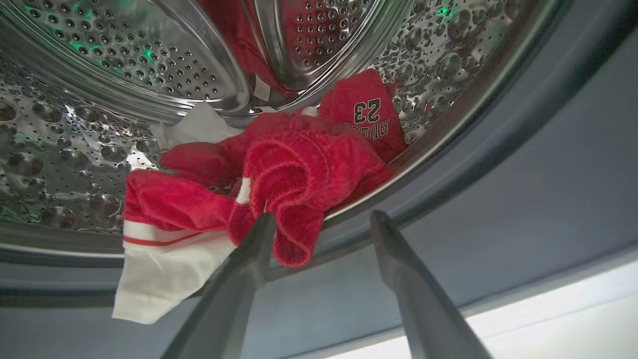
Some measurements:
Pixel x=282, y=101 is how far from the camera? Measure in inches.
From the viewpoint of this photo, pixel x=282, y=101 is 15.0 inches away.

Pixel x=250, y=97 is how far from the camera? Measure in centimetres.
Measured from the camera, pixel x=250, y=97 is 36.9 centimetres away.

